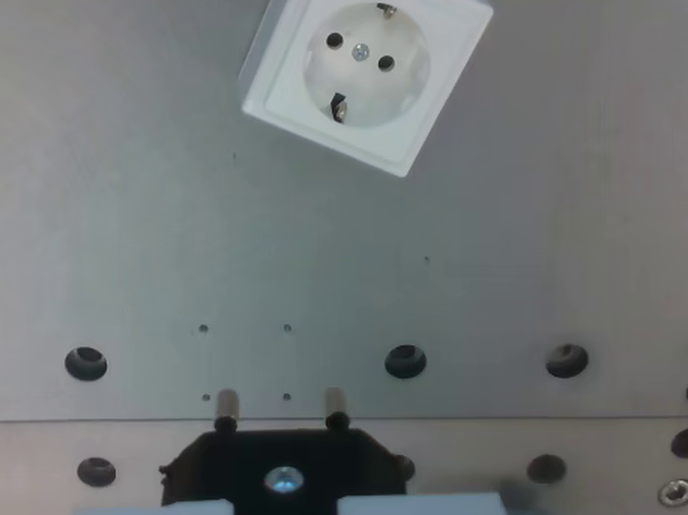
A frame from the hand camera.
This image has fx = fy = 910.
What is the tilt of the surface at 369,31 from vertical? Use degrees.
60
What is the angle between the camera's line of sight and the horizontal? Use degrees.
63
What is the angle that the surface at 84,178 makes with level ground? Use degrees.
0
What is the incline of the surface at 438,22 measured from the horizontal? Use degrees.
11
